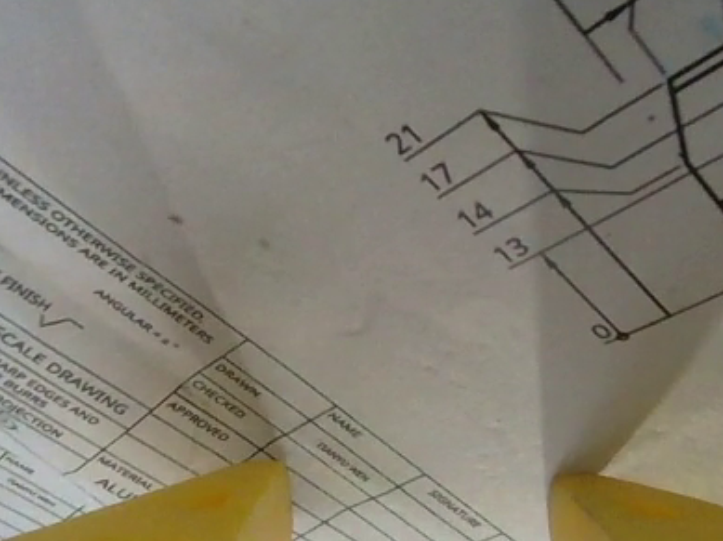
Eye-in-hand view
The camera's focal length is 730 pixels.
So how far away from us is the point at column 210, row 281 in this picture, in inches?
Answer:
3.1 inches.
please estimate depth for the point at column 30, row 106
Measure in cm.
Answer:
Maybe 7.0 centimeters.
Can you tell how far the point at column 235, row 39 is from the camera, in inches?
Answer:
Its depth is about 2.4 inches.
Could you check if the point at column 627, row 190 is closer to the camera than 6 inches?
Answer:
yes
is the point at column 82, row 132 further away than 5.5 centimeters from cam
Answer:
yes
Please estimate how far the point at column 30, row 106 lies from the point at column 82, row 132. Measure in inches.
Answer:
That's roughly 0.2 inches.
